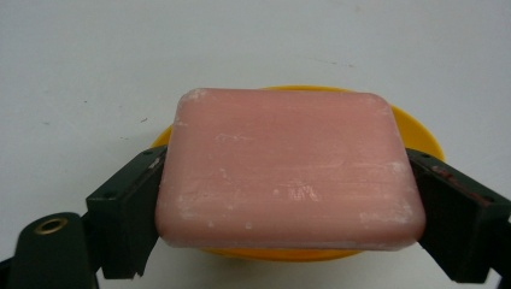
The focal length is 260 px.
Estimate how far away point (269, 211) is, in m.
0.069
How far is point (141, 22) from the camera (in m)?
0.214
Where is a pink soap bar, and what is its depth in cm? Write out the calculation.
Position in the image: (288, 176)
Edges: (163, 167), (410, 171)
Apparent size = √((410 − 163)² + (171 − 167)²) = 247 px
Real size ≈ 7.3 cm
Depth = focal length × real size ÷ apparent size = 260 × 7.3 ÷ 247 = 7.7 cm
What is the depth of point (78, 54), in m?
0.196
